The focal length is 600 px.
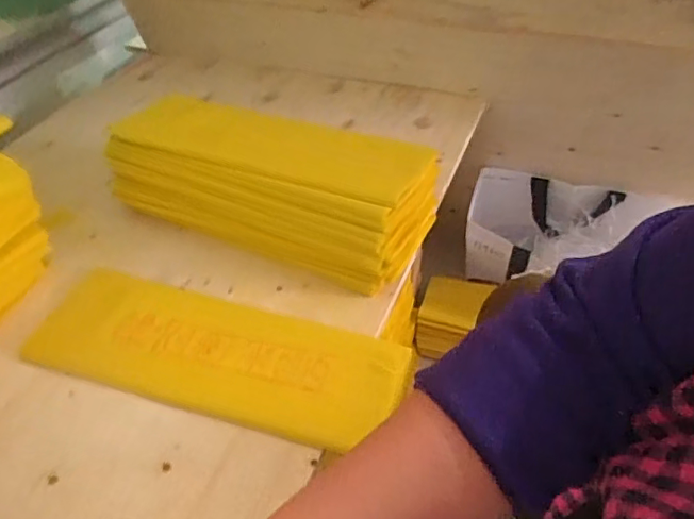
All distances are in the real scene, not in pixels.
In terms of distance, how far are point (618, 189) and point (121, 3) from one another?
933 millimetres

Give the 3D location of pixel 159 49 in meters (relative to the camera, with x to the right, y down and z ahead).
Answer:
(-0.344, -0.384, 1.105)

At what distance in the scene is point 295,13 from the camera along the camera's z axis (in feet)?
3.034

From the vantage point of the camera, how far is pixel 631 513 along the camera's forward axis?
0.797 feet

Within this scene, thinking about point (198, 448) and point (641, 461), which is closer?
point (641, 461)

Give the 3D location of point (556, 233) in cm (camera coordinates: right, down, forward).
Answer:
(38.7, -4.8, 111.9)

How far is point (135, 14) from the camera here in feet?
3.480

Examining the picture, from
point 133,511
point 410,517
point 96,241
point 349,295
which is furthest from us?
point 96,241

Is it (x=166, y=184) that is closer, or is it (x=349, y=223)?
(x=349, y=223)

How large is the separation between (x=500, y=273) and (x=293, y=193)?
0.606m

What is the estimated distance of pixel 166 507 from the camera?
0.476 meters

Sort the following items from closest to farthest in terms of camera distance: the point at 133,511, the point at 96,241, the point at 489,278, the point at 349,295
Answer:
the point at 133,511
the point at 349,295
the point at 96,241
the point at 489,278

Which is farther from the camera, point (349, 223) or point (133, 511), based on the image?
point (349, 223)

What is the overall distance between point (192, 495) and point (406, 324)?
600 millimetres

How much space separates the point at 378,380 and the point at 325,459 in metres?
0.085

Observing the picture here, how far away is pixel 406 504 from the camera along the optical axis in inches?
10.92

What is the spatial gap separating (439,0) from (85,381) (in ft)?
2.147

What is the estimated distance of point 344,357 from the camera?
55.6 cm

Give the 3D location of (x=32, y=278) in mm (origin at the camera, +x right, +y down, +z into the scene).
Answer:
(-336, 20, 646)

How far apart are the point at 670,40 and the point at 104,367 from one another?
2.477 ft

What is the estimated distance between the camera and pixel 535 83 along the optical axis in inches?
34.60

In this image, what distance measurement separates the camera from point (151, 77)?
1.135m

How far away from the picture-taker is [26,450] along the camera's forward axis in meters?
0.514
